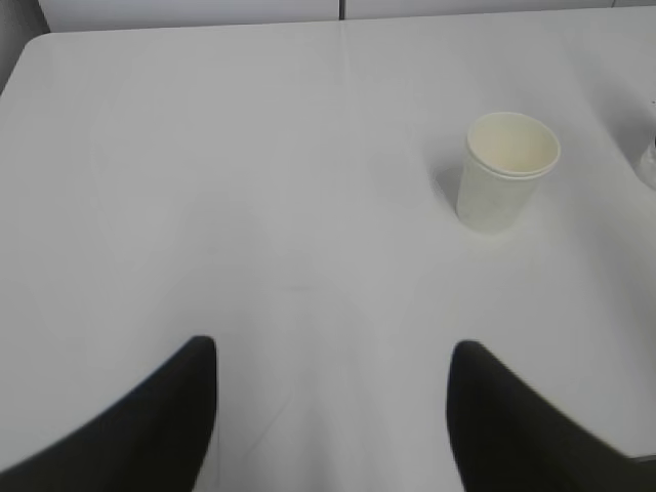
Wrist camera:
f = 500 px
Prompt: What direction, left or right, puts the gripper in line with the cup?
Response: Right for the cup.

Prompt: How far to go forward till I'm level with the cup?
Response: 318 mm more.

